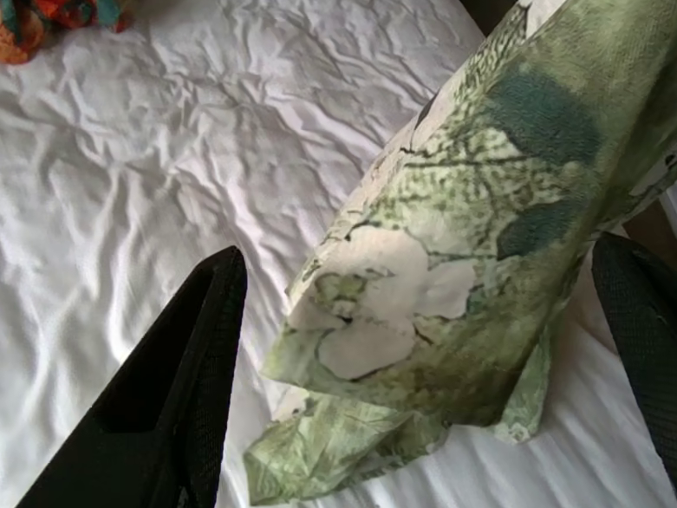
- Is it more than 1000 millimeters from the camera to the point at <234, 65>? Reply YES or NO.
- NO
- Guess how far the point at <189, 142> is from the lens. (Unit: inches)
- 28.4 inches
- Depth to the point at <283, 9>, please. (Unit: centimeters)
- 90.5 centimeters
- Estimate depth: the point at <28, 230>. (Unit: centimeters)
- 60.5 centimeters
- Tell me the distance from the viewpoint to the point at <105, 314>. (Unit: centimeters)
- 57.6 centimeters
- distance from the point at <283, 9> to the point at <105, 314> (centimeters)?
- 57.4 centimeters
